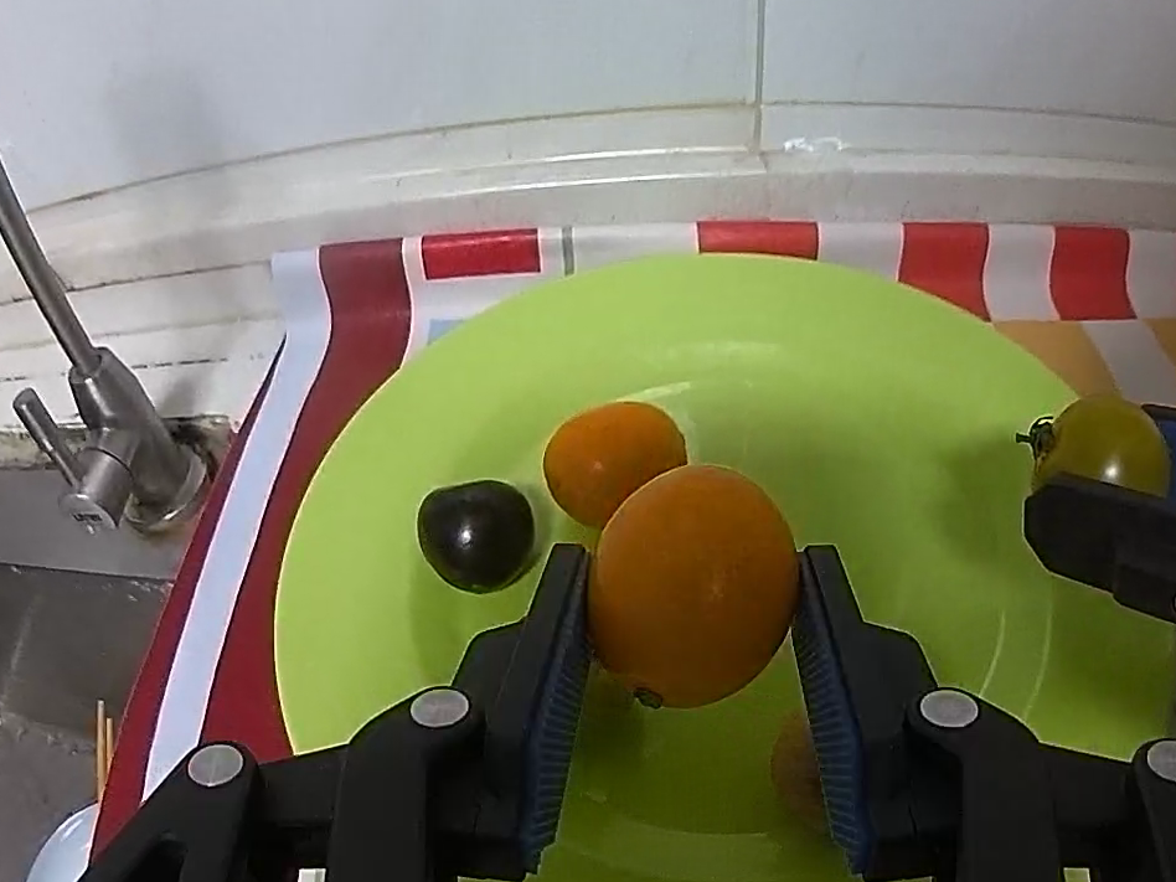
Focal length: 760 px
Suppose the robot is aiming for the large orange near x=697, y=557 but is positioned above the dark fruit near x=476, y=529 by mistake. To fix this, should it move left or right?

Right.

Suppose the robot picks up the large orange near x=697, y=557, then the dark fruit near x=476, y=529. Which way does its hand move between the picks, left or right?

Left.

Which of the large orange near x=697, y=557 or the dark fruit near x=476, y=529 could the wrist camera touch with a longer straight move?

The dark fruit.

